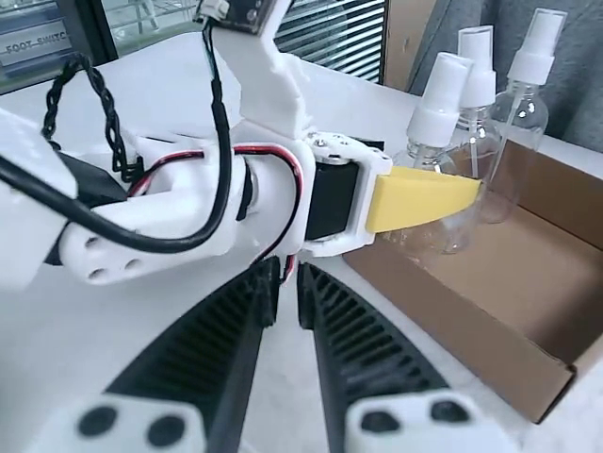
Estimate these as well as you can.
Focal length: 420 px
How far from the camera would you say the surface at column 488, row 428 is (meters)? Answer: 0.074
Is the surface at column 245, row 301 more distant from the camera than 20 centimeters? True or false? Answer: False.
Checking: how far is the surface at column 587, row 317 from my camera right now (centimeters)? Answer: 26.9
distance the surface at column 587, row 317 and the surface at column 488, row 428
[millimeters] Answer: 243
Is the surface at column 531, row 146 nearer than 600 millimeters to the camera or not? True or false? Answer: True.
